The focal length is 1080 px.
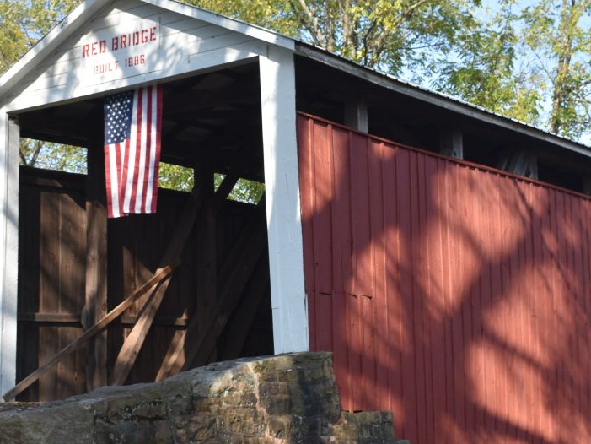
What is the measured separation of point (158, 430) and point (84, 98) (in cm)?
400

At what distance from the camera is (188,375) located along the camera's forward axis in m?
6.55

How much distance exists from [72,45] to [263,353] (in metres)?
4.46

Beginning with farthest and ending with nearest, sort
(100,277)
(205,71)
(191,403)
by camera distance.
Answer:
(100,277)
(205,71)
(191,403)

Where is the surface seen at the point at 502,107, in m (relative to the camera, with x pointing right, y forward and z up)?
(4.53, 23.46, 2.50)

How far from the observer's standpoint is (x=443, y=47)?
25015 millimetres

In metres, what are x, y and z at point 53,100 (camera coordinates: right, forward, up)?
(-2.09, 9.39, 1.05)

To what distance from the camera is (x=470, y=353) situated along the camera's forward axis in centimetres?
960

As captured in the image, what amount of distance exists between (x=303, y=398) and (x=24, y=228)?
4015mm

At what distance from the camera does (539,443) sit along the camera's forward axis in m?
10.5

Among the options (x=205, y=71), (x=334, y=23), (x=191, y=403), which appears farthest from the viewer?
(x=334, y=23)

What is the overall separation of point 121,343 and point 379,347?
10.7 ft

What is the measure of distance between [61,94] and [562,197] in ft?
17.5

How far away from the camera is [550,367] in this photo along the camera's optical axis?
10756 millimetres

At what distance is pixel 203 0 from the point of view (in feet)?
79.1

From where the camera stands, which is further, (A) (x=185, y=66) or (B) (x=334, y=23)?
(B) (x=334, y=23)

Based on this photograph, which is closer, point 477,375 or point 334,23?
point 477,375

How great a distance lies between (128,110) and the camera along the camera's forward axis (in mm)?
9047

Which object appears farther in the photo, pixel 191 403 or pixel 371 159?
pixel 371 159

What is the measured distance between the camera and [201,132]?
446 inches

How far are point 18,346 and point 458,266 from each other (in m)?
4.04

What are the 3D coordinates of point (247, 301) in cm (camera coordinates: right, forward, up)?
(-51, 1152, -85)

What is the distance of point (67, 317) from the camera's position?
10.2 meters
